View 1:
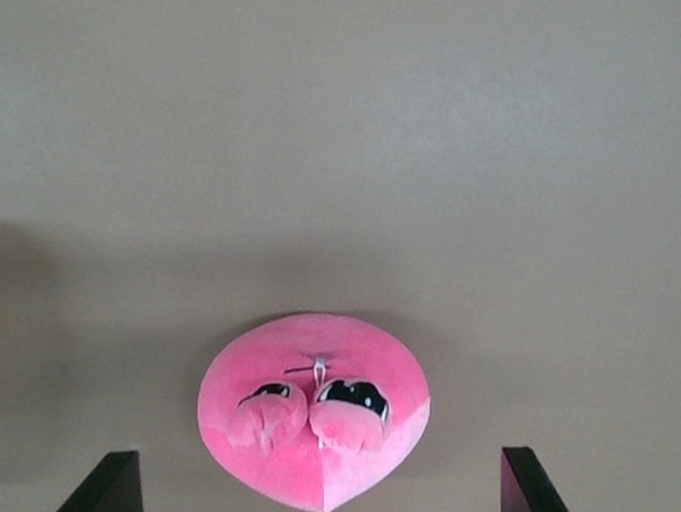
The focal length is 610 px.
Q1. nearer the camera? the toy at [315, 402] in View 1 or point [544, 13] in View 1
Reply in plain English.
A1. Measured from the camera, the closer of the toy at [315, 402] in View 1 and point [544, 13] in View 1 is the toy at [315, 402] in View 1.

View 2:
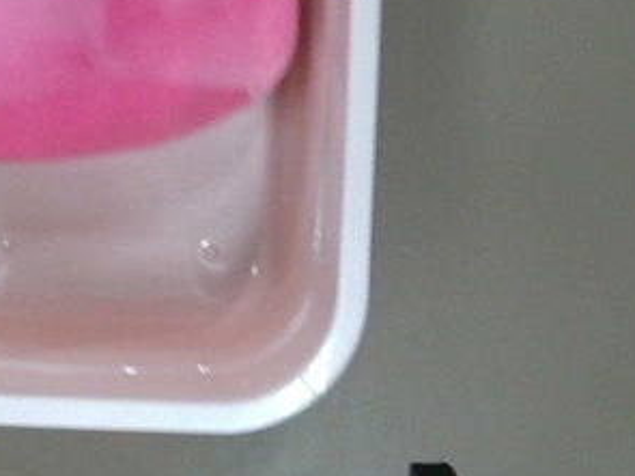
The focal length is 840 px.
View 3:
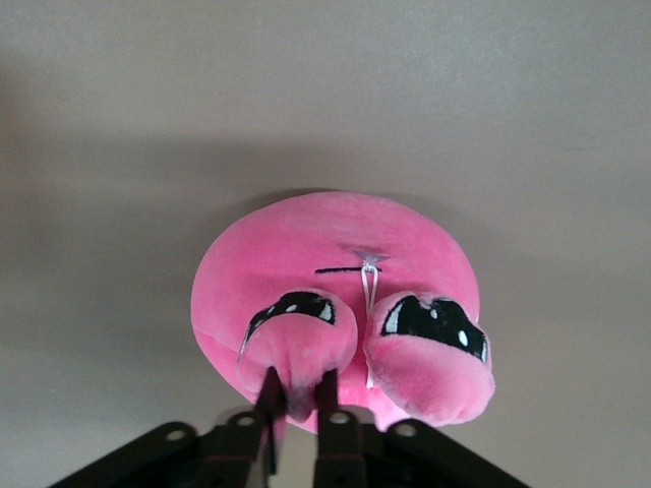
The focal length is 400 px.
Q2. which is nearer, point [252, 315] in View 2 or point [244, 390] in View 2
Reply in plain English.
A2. Between point [252, 315] in View 2 and point [244, 390] in View 2, the one that comes first in depth is point [244, 390] in View 2.

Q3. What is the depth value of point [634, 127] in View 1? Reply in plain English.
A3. The z-distance from the camera to point [634, 127] in View 1 is 21.3 inches.

